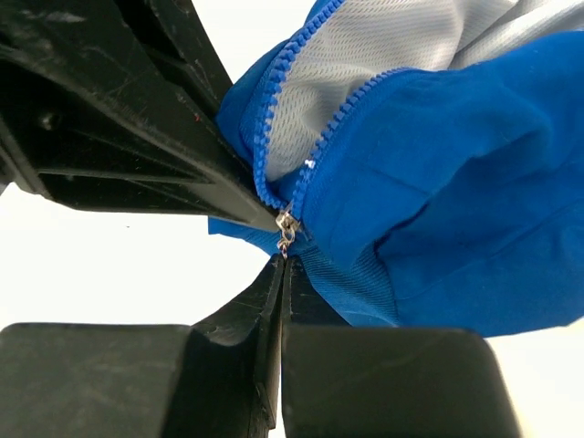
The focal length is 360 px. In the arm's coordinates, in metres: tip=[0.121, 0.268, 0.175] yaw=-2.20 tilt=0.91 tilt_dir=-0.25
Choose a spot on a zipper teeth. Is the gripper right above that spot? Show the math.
Zipper teeth: pixel (286, 57)
Going straight down, the gripper lands at: (379, 232)
Offset right in the picture: about 0.023 m, after correcting for the viewing angle (in raw pixels, the point is left of the landing spot)
Offset up in the picture: about 0.066 m
Picture right, in the arm's axes = (cos(yaw), sin(yaw)) = (cos(-2.20), sin(-2.20)) = (-0.589, -0.808)
Picture up, in the arm's axes = (-sin(yaw), cos(yaw)) = (0.808, -0.589)
Move = offset right * picture right + offset up * picture up = 0.023 * (-0.589, -0.808) + 0.066 * (0.808, -0.589) = (0.040, -0.057) m
Goal = tip + move = (0.121, 0.268) + (0.040, -0.057) = (0.161, 0.211) m
Distance to move = sqrt(0.040^2 + (-0.057)^2) = 0.070 m
Lined up (within 0.02 m)? 0.070 >= 0.02, so no
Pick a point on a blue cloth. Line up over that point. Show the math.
Blue cloth: pixel (447, 259)
Going straight down, the gripper lands at: (379, 232)
Offset right in the picture: about 0.059 m
Offset up in the picture: about -0.001 m
Picture right, in the arm's axes = (cos(yaw), sin(yaw)) = (cos(-2.20), sin(-2.20)) = (-0.589, -0.808)
Picture up, in the arm's axes = (-sin(yaw), cos(yaw)) = (0.808, -0.589)
Move = offset right * picture right + offset up * picture up = 0.059 * (-0.589, -0.808) + (-0.001) * (0.808, -0.589) = (-0.036, -0.047) m
Goal = tip + move = (0.121, 0.268) + (-0.036, -0.047) = (0.085, 0.221) m
Distance to move = sqrt((-0.036)^2 + (-0.047)^2) = 0.059 m
Lined up before the move (within 0.02 m)? 0.059 >= 0.02, so no
